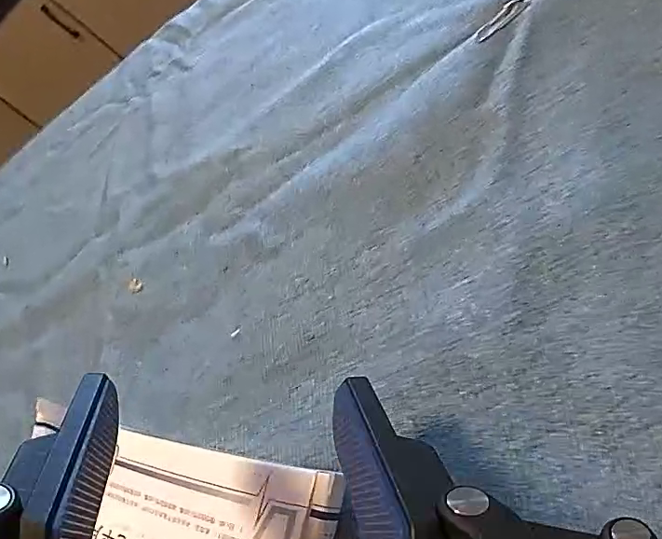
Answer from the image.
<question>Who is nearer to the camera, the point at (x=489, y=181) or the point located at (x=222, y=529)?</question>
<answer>point located at (x=222, y=529)</answer>
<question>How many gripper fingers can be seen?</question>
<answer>There are two gripper fingers.</answer>
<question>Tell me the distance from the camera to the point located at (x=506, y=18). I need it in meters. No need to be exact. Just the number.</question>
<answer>0.20</answer>
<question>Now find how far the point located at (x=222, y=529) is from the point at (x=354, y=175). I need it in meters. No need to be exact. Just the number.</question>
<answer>0.12</answer>
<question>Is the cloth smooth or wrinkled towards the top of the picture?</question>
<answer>Wrinkled</answer>
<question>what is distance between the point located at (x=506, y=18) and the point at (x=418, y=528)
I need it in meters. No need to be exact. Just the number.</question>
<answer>0.19</answer>
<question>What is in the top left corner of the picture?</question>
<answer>Light brown cabinet fronts</answer>
